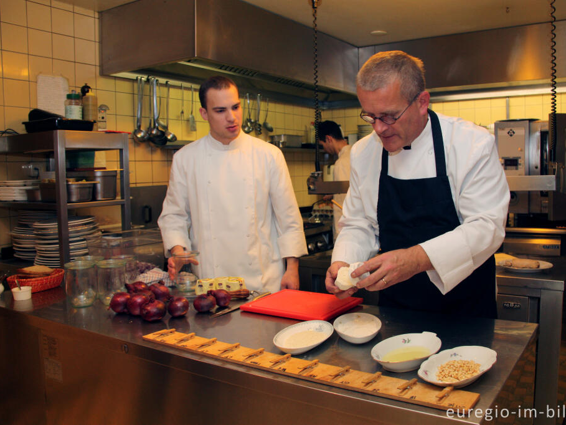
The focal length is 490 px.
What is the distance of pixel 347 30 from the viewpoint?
475 cm

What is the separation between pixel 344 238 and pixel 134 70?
2.52 m

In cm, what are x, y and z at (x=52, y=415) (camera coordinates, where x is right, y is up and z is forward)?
(-88, -77, 189)

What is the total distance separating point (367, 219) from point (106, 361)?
3.66 ft

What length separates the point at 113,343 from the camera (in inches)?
63.8

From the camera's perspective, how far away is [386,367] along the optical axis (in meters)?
1.23

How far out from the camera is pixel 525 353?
141 centimetres

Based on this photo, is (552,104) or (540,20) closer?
(552,104)

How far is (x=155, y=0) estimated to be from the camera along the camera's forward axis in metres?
3.52

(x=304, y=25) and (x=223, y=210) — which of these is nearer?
(x=223, y=210)

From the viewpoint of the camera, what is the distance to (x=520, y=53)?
4608 mm

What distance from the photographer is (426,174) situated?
72.3 inches

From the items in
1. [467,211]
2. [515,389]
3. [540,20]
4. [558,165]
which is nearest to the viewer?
[515,389]

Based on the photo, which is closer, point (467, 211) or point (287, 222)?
point (467, 211)

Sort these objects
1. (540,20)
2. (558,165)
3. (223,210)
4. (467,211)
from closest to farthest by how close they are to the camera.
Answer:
1. (467,211)
2. (223,210)
3. (558,165)
4. (540,20)

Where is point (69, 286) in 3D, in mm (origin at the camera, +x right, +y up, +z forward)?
(-845, -292, 1963)

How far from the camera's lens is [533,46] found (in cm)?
454

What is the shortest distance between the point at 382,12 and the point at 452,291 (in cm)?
306

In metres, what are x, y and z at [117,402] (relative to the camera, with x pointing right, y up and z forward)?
(-0.55, -0.64, 1.66)

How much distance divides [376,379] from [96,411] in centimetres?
107

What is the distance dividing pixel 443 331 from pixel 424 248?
0.87 ft

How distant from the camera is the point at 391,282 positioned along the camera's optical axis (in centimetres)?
152

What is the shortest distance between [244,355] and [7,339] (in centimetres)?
125
